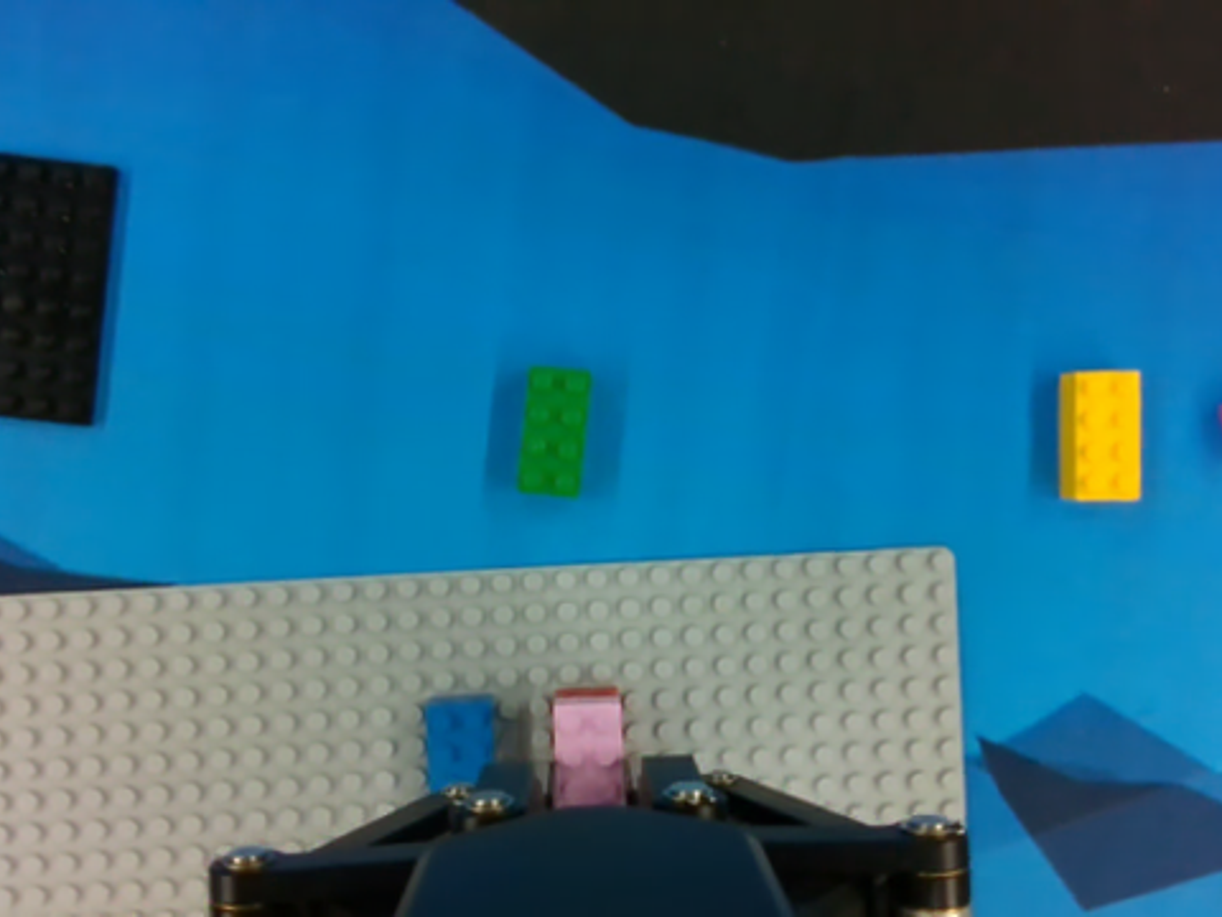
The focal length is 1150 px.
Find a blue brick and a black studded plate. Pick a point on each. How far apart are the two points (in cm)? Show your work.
Blue brick: pixel (456, 714), depth ≈ 27.7 cm
Black studded plate: pixel (39, 281), depth ≈ 28.4 cm
Offset across the image ≈ 14.8 cm
Depth offset = 28.4 - 27.7 = 0.7 cm
Total distance = √(offset across the image² + depth offset²) = √(14.8² + 0.7²) = 14.8 cm
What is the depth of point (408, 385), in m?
0.292
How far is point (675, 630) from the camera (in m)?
0.294
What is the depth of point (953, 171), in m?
0.295
